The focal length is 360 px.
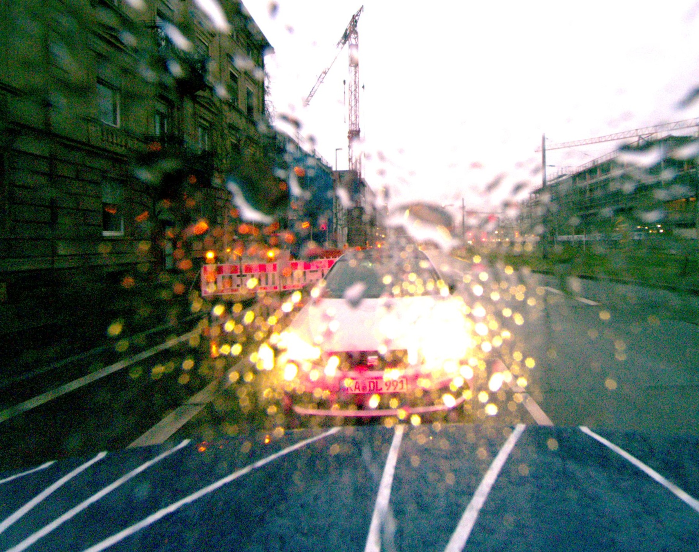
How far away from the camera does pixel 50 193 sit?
10661mm

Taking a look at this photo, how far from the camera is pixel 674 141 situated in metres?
53.4

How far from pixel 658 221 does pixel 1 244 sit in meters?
79.9

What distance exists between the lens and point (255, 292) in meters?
11.4

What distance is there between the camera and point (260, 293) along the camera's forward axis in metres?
11.5

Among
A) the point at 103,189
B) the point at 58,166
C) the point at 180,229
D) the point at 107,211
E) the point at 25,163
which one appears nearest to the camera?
the point at 25,163

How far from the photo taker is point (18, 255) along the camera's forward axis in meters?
10.1

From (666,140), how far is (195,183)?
2992 inches

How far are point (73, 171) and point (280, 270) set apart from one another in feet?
20.9

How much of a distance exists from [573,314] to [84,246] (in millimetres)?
13332

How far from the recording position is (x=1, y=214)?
9.73 m

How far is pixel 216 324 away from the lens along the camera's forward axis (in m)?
11.0

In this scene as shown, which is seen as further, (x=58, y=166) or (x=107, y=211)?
(x=107, y=211)

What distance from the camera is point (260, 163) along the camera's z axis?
2415cm

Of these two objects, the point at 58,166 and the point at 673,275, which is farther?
the point at 673,275

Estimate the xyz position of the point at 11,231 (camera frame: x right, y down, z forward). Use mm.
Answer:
(-7960, -1166, 9916)

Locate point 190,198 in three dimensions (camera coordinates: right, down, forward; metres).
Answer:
(-6.67, -3.47, 16.48)

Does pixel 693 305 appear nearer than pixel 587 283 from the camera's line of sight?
Yes

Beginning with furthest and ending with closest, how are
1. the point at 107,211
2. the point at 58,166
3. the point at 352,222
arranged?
the point at 352,222 → the point at 107,211 → the point at 58,166

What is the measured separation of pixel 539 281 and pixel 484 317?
640 centimetres

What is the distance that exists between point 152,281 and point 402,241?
11284 millimetres

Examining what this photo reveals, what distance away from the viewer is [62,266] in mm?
11105

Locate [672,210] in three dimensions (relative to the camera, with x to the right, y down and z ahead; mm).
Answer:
(54176, -10859, 51298)
